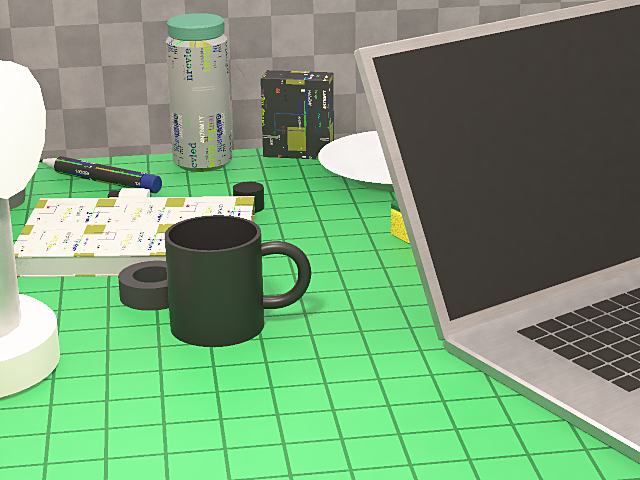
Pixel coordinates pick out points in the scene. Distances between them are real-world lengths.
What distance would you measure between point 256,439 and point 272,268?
275mm

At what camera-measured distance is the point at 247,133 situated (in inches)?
68.72

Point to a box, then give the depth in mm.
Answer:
[296, 113], 1377 mm

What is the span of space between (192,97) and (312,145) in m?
0.14

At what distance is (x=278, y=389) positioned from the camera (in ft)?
3.11

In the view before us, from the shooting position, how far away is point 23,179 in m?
0.92

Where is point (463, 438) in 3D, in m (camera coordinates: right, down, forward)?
(0.093, 0.129, 0.885)

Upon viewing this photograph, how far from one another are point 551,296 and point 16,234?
0.48 m

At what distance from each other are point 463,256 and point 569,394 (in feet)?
0.49

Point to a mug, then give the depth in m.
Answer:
(223, 279), 0.990 m

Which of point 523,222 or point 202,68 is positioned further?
point 202,68

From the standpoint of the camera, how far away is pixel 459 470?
85.0 cm

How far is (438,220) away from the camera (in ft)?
3.30

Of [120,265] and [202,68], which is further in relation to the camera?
[202,68]

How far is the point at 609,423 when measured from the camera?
0.88 m

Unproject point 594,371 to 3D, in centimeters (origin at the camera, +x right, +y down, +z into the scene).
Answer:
(18.9, 9.1, 93.9)

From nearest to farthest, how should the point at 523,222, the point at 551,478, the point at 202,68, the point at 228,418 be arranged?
the point at 551,478
the point at 228,418
the point at 523,222
the point at 202,68

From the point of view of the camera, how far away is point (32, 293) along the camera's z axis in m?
1.10

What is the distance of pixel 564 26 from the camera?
1101mm
